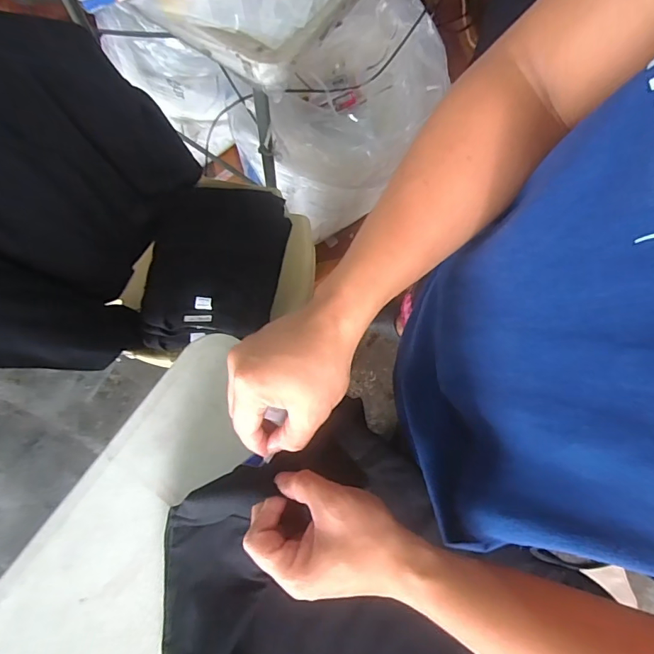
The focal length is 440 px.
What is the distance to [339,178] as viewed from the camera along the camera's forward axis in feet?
3.265

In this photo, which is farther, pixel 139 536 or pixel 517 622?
pixel 139 536

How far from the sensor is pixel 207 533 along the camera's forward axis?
422 millimetres

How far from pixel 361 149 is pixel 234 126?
15.97 inches

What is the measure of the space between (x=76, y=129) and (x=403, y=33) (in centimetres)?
75.1

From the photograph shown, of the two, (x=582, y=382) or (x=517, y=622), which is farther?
(x=517, y=622)

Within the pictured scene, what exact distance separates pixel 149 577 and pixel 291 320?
12.85 inches

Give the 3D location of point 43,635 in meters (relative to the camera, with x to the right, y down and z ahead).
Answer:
(-0.276, 0.301, 0.435)

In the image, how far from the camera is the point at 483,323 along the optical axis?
0.319m

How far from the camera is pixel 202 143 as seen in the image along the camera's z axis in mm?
1418

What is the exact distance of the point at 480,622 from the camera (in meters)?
0.274

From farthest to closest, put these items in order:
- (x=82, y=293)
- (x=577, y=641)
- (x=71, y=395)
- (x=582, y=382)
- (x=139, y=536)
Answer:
(x=71, y=395) > (x=82, y=293) > (x=139, y=536) > (x=577, y=641) > (x=582, y=382)

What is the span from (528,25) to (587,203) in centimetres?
13.5

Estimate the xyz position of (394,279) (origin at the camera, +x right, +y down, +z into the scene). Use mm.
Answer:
(47, -33, 312)

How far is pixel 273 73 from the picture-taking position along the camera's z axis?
633 millimetres

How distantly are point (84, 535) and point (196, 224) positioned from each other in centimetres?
54.7

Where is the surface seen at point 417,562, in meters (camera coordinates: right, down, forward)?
(0.060, 0.155, 0.294)

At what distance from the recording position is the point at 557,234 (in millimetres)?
237

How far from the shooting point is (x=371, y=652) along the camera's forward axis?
1.469 ft

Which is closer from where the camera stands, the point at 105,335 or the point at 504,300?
the point at 504,300

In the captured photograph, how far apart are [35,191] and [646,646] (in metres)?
0.859

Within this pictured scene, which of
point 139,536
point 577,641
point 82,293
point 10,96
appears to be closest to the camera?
point 577,641

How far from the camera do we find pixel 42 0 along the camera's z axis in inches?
63.52
